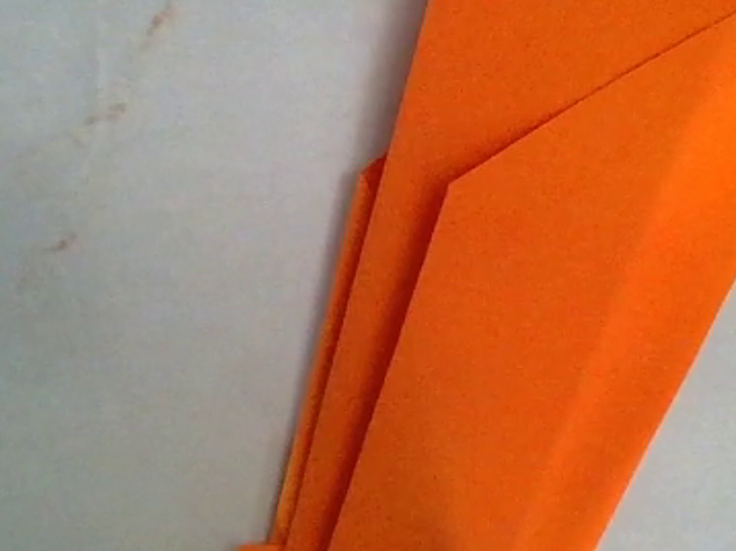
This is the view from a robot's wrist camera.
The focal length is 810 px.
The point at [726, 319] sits 11.5 cm from the camera.
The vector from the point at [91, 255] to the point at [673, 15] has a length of 8.0 cm.
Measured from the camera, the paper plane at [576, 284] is 10.0 cm away.
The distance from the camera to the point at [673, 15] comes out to 10.7 cm.
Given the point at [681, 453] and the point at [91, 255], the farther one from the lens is the point at [681, 453].
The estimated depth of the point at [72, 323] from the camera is 7.3 cm.
